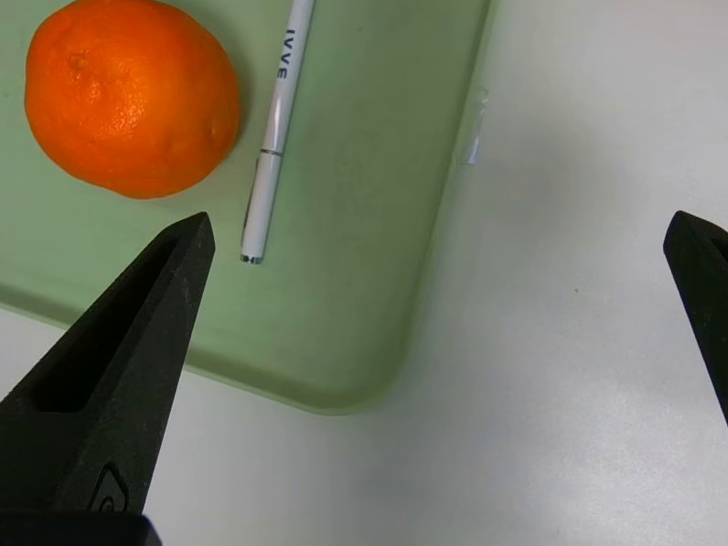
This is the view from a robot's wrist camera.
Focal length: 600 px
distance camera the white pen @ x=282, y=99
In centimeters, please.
24.5
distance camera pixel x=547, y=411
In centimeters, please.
23.1
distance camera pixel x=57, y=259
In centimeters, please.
28.5
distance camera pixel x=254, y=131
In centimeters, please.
25.7
